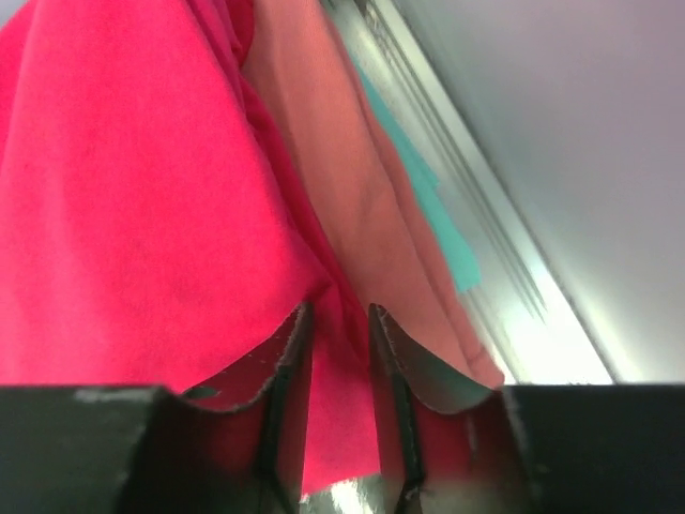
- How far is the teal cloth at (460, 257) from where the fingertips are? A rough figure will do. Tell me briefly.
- 6 cm, roughly.
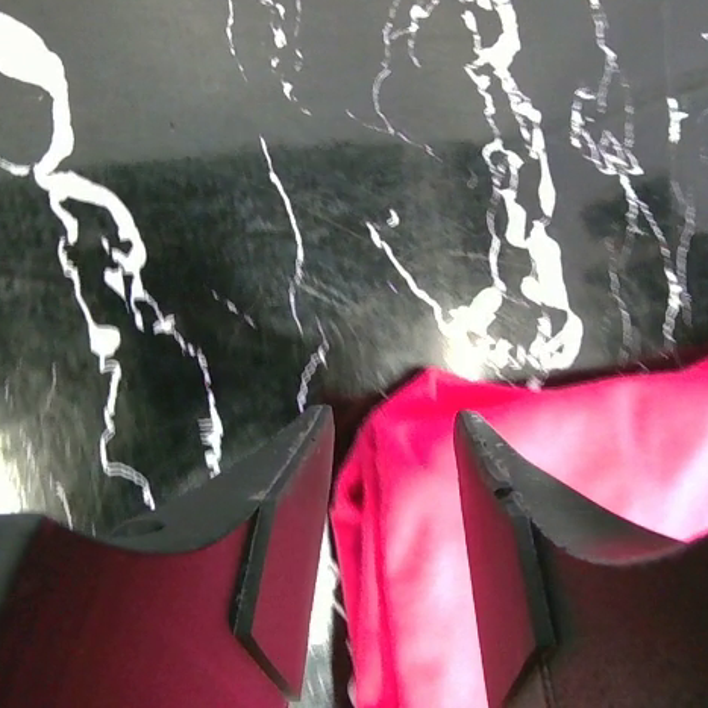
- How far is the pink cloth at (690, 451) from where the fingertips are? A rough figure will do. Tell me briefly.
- 12 cm, roughly.
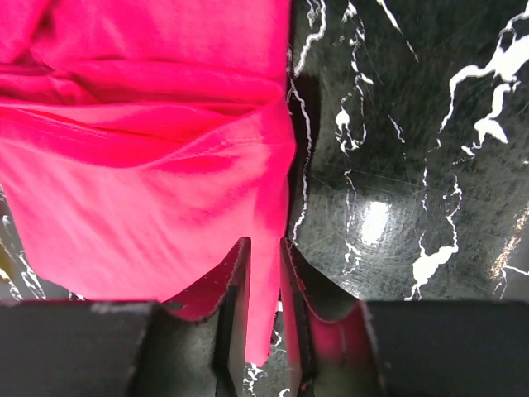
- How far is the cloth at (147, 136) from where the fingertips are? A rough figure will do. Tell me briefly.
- 8 cm, roughly.
